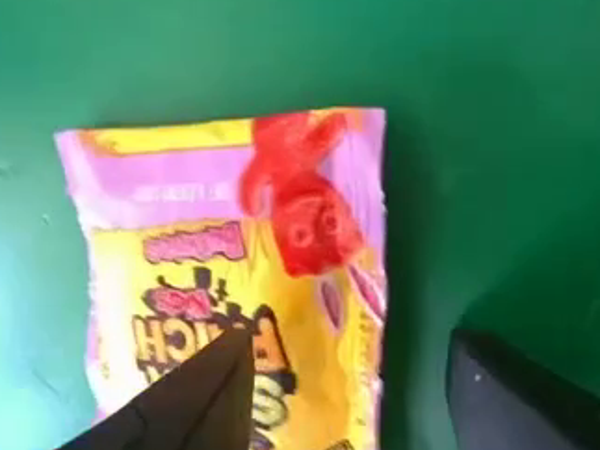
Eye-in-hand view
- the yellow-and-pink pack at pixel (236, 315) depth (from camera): 10.9 centimeters.
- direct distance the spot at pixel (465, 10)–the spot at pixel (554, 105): 1.9 centimeters.
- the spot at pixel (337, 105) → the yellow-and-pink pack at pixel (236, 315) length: 4.1 centimeters.
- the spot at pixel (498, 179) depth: 9.3 centimeters.
